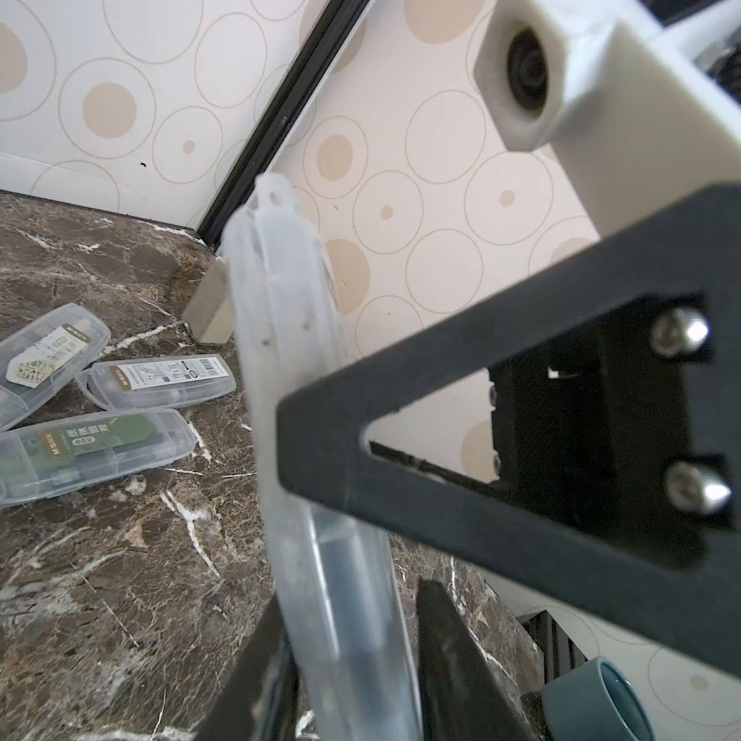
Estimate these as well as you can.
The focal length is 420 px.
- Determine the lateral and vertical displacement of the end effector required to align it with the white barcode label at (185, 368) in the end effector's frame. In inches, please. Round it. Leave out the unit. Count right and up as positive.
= -6, -3
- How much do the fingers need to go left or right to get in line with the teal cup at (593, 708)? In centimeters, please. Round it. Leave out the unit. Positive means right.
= +22
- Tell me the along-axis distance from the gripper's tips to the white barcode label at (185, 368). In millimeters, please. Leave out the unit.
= 271
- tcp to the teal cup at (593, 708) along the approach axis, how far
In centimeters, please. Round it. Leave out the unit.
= 15
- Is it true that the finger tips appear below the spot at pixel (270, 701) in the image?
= no
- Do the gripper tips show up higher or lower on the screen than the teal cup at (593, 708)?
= higher
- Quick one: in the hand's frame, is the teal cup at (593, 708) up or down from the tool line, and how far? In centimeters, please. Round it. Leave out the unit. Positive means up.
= -34
